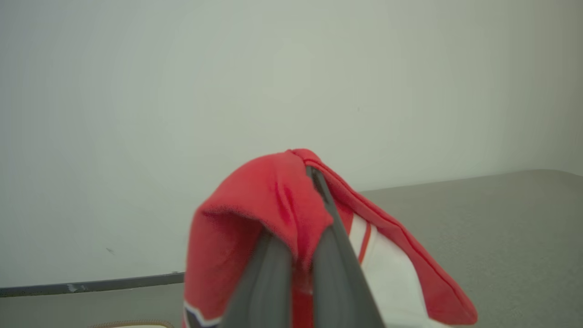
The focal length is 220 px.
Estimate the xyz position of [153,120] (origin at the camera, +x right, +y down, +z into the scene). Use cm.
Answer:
(-33.5, -9.5, 53.0)

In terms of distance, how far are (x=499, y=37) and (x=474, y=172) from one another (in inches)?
14.74

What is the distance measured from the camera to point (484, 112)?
62.2cm

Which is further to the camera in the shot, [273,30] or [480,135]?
[480,135]

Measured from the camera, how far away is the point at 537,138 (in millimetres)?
658

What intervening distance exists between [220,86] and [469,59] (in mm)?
630

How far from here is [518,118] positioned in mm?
632

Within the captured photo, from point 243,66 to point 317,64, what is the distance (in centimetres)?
17.9

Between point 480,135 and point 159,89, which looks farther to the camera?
point 480,135

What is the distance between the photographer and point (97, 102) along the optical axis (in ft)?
1.65

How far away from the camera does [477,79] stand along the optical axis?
58.7cm

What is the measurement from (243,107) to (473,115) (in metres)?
0.63

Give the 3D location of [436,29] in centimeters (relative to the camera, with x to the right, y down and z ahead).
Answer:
(34.2, -31.6, 53.6)

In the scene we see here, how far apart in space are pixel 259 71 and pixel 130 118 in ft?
1.06

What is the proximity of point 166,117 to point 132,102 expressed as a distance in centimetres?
8.2

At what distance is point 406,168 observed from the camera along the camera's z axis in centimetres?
68.2

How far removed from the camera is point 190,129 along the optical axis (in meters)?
0.55

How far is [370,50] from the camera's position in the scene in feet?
1.80

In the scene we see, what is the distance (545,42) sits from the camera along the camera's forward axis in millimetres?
553

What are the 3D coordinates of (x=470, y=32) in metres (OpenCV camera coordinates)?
(0.431, -0.314, 0.541)
